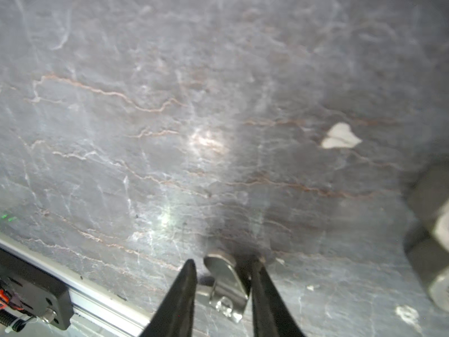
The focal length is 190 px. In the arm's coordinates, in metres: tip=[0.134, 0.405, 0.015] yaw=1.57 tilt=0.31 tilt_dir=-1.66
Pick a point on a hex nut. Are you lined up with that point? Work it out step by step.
Hex nut: at (446, 198)
Spot straight below the gripper: (221, 270)
Offset right in the picture ≈ 0.063 m
Offset up in the picture ≈ 0.057 m
Picture right, in the arm's axes = (cos(yaw), sin(yaw)) = (cos(1.57), sin(1.57)) = (0.001, 1.000)
Picture up, in the arm's axes = (-sin(yaw), cos(yaw)) = (-1.000, 0.001)
Move = offset right · picture right + offset up · picture up = 0.063 · (0.001, 1.000) + 0.057 · (-1.000, 0.001) = (-0.057, 0.063) m
Target = tip + move = (0.134, 0.405) + (-0.057, 0.063) = (0.077, 0.468) m
Length of the move = √((-0.057)² + 0.063²) = 0.085 m
Lined up (within 0.02 m)? 0.085 ≥ 0.02, so no
